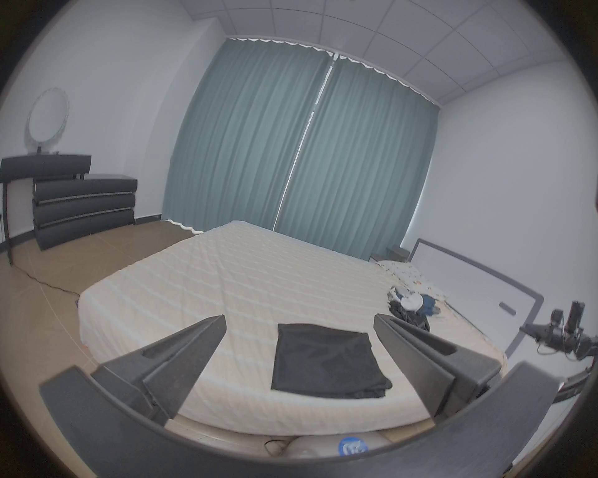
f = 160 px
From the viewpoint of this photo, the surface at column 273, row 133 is 167 cm away.
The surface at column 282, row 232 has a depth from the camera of 197 cm.
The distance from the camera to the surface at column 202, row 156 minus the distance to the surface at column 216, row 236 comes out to 74 cm.
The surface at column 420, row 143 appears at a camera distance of 164 cm.
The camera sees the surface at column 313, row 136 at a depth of 168 cm.
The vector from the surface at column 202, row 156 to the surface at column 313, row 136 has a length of 139 cm.
